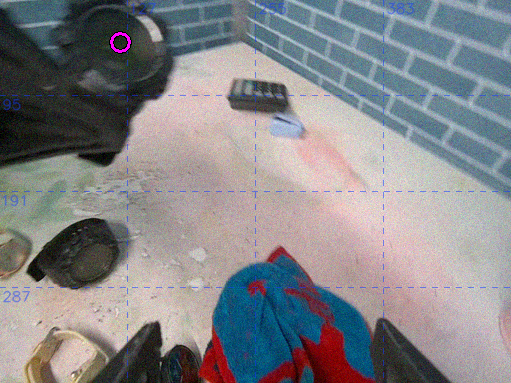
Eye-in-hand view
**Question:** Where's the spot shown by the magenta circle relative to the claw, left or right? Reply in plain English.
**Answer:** Horizontally, the spot shown by the magenta circle is offset from the gripper to the left.

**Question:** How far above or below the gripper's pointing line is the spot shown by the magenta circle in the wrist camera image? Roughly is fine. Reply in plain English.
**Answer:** In gripper coordinates, the vertical delta from the gripper's pointing axis to the spot shown by the magenta circle is 0.08 m up.

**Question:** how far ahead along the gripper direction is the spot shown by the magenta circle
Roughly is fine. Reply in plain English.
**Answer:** Depth-wise, along the approach, the spot shown by the magenta circle lies in front of the fingers by 0.09 m.

